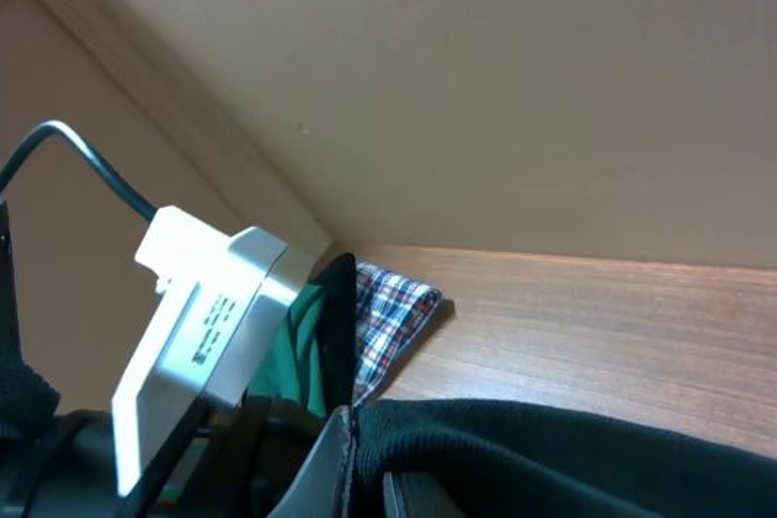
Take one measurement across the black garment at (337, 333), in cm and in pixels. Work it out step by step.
True span ≈ 5.4 cm
Edge pixels: (316, 333), (354, 333)
Span in the image = 354 - 316 = 38 px
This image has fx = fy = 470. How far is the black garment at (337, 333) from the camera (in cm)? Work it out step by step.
Distance = focal length * true span / span in the image = 470 * 5.4 / 38 = 66.8 cm
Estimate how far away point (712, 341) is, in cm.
42.5
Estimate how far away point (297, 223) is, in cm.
93.3
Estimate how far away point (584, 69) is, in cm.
39.2
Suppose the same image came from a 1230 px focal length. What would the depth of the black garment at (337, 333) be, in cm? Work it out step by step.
Distance = focal length * true span / span in the image = 1230 * 5.4 / 38 = 174.8 cm
